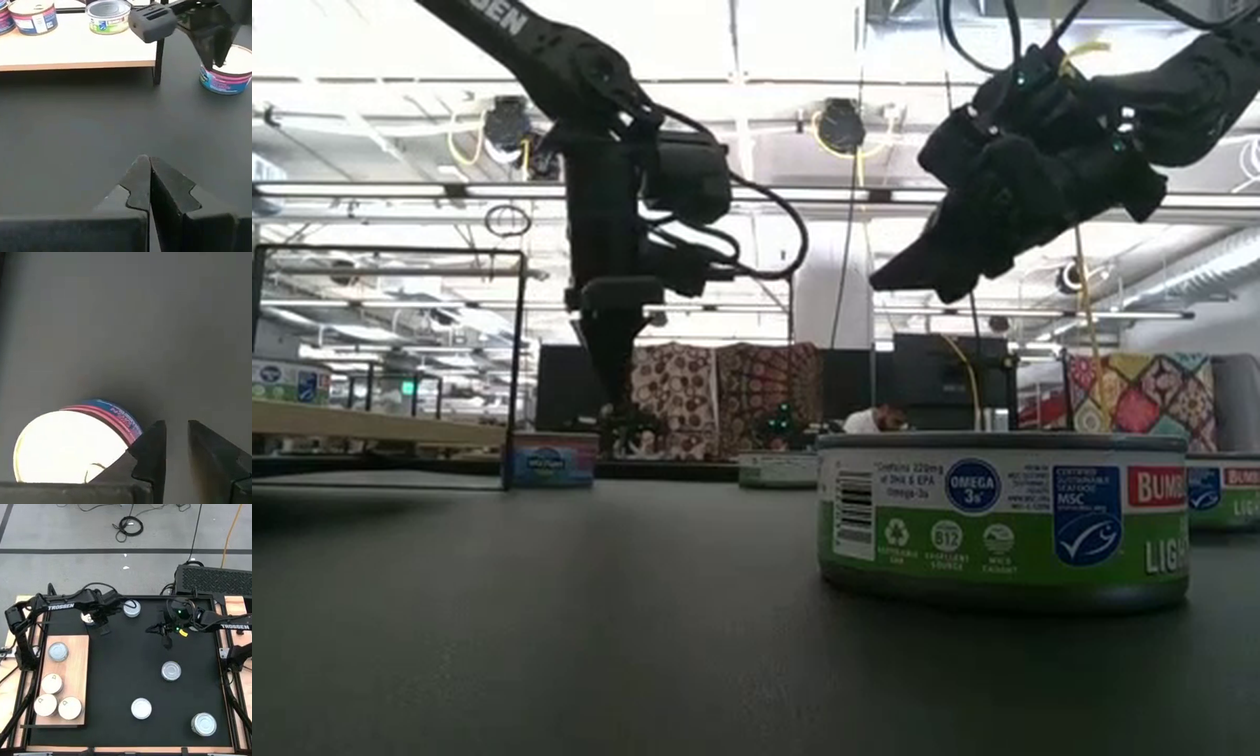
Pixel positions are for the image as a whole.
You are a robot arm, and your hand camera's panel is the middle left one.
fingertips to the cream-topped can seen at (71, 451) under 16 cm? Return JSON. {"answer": true}
